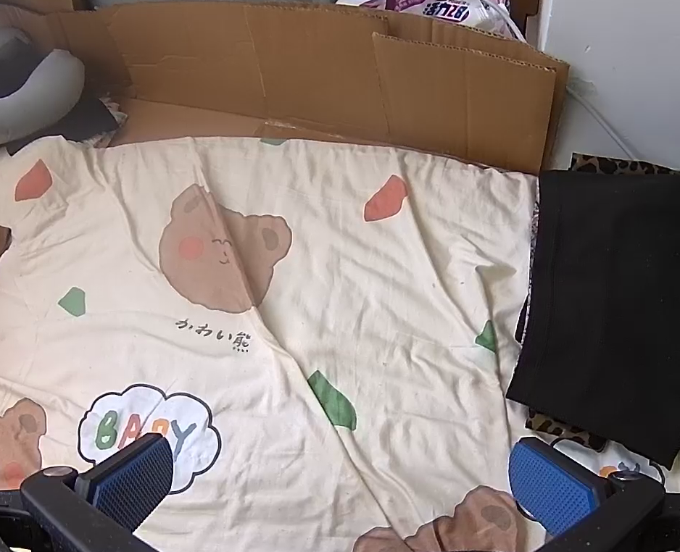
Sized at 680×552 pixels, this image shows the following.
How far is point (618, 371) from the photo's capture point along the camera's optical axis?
1.557 feet

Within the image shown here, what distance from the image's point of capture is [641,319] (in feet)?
1.582

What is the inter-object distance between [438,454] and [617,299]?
24.0 cm

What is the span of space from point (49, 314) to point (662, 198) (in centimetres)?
78.1

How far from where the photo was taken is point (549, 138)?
0.643 metres

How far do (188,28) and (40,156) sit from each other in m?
0.300

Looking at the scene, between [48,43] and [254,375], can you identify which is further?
[48,43]

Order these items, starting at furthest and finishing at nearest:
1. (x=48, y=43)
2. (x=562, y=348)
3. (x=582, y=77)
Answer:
(x=48, y=43)
(x=582, y=77)
(x=562, y=348)

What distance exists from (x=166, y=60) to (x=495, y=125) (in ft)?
1.720

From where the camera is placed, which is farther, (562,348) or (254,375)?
(254,375)

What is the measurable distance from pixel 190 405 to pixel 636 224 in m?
0.530

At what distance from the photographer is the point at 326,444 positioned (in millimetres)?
533

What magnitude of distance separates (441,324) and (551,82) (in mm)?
305

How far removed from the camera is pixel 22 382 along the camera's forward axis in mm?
601

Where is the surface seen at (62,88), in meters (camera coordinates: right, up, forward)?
(-0.451, 0.314, 0.760)

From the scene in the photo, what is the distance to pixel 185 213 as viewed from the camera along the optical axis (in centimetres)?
71.3

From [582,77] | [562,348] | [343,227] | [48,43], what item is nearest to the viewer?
[562,348]

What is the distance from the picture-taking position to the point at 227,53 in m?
0.742

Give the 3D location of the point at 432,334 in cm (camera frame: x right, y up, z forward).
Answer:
(10.2, -6.4, 58.5)

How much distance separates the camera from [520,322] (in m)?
0.561

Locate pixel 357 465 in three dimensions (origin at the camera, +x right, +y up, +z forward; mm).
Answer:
(17, -190, 519)

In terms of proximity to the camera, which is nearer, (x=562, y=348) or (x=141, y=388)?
(x=562, y=348)

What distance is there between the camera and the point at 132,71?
0.842m
